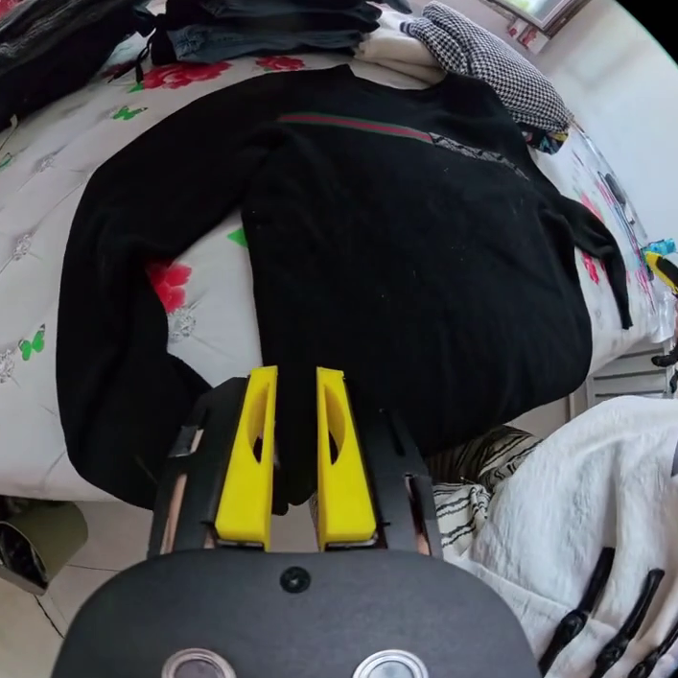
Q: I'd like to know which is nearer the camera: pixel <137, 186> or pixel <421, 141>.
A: pixel <137, 186>
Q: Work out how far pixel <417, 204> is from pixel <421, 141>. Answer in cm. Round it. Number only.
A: 14
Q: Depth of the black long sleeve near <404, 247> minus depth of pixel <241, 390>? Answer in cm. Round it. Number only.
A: 15
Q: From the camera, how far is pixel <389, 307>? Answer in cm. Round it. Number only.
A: 23
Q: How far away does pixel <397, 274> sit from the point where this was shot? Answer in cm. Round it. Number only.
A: 24
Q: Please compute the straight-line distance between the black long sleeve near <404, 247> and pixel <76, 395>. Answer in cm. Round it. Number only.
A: 31
